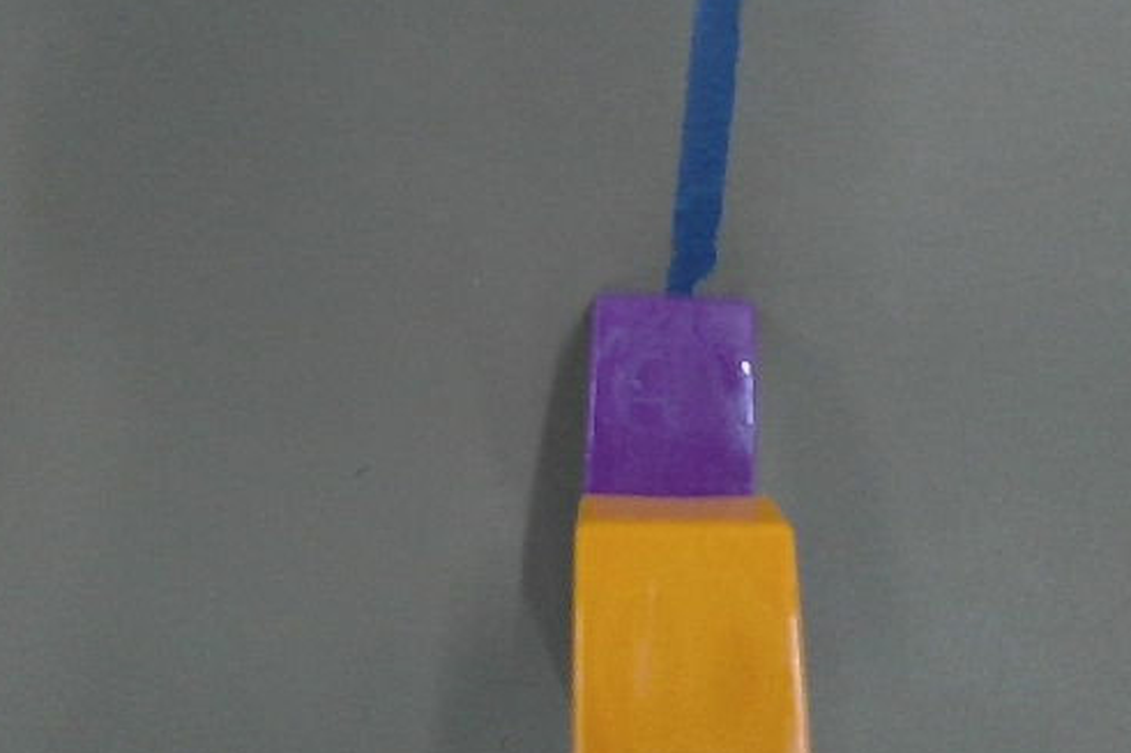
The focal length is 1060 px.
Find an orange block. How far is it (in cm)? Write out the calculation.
Position in the image: (685, 666)
Edge pixels: (574, 658), (802, 658)
Apparent size = 802 − 574 = 228 px
True size ≈ 3.1 cm
Depth = focal length × true size ÷ apparent size = 1060 × 3.1 ÷ 228 = 14.4 cm
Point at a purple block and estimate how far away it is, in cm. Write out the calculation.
Position in the image: (671, 420)
Edge pixels: (590, 396), (752, 396)
Apparent size = 752 − 590 = 162 px
True size ≈ 2.9 cm
Depth = focal length × true size ÷ apparent size = 1060 × 2.9 ÷ 162 = 19.0 cm
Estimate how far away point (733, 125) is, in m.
0.22
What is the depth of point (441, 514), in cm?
22.7
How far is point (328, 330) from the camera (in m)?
0.23
